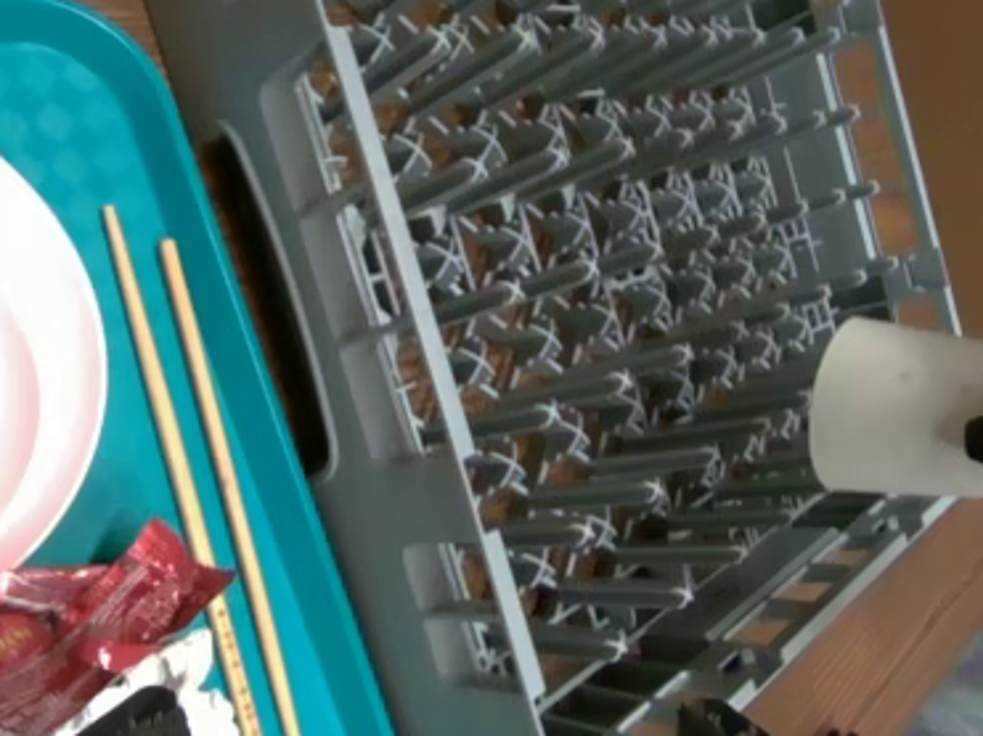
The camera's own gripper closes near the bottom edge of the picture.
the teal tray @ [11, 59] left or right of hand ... Left.
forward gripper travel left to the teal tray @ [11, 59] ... 28.4 centimeters.
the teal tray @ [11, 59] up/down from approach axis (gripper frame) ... Up: 5.5 centimeters.
